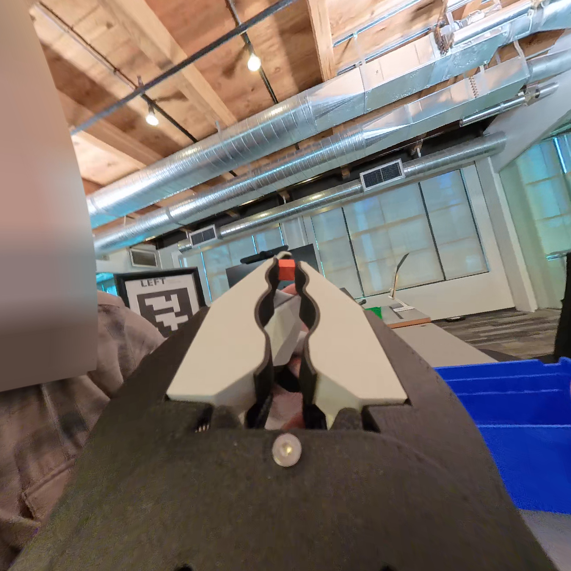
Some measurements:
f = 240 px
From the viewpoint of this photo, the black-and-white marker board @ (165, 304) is 2.5 ft away.
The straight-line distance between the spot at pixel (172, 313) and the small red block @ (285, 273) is 2.5 ft.
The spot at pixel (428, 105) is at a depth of 9.1 ft.
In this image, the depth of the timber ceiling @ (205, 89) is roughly 8.1 ft.
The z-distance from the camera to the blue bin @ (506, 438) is 0.9 ft.
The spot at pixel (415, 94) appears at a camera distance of 10.2 ft.
